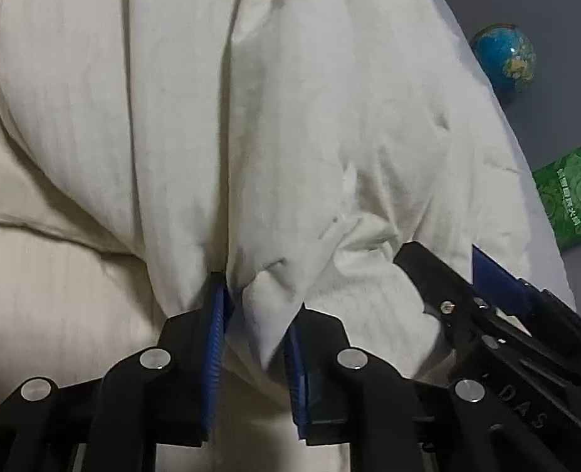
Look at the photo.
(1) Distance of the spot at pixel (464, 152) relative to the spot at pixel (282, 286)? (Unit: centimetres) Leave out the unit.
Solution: 11.9
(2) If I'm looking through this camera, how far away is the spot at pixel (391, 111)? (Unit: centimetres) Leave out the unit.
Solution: 12.8
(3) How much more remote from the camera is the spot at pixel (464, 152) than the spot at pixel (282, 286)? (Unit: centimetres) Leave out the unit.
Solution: 6.6
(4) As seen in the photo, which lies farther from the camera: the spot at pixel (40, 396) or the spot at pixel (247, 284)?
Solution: spot at pixel (247, 284)
